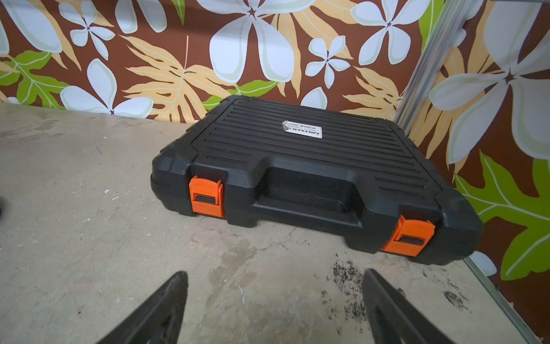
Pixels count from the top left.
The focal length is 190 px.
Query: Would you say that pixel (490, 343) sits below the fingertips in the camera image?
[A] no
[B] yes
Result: B
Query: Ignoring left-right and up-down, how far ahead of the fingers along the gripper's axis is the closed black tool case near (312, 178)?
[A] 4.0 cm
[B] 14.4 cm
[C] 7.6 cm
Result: B
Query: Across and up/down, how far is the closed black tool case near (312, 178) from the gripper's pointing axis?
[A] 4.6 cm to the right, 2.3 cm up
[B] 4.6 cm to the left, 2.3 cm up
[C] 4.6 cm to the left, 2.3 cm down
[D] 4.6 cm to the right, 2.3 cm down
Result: D
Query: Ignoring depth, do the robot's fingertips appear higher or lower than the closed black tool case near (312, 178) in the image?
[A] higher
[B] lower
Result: B
